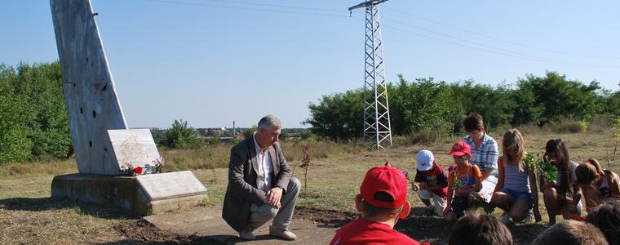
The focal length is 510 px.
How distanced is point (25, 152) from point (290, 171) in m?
30.4

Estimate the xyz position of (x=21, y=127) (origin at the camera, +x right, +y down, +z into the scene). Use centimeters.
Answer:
(-1804, 33, 3200)

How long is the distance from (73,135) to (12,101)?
26829 mm

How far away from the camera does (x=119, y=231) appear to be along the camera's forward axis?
548cm

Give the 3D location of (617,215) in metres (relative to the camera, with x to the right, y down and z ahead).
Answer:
(1.47, 0.44, 2.45)

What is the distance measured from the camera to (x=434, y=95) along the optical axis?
111ft

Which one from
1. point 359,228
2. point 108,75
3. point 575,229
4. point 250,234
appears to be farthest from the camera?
point 108,75

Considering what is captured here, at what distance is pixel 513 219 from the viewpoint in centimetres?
519

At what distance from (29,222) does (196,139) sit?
95.4 ft

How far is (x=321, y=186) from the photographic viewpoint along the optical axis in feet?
31.7

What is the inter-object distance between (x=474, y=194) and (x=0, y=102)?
31307 mm

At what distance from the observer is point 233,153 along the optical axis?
467 cm

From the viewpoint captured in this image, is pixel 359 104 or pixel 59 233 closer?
pixel 59 233

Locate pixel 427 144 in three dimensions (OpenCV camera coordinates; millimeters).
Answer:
(5206, 998, 22750)

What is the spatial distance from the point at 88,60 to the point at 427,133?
1885 centimetres

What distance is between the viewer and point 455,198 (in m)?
5.28

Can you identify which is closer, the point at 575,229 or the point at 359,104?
the point at 575,229

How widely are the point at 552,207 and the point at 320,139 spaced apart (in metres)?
29.1

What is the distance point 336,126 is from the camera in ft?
128

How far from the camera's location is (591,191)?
186 inches

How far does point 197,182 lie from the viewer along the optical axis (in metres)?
6.86

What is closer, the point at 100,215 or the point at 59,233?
the point at 59,233

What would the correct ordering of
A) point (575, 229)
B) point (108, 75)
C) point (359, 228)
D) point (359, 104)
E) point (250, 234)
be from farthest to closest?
1. point (359, 104)
2. point (108, 75)
3. point (250, 234)
4. point (359, 228)
5. point (575, 229)
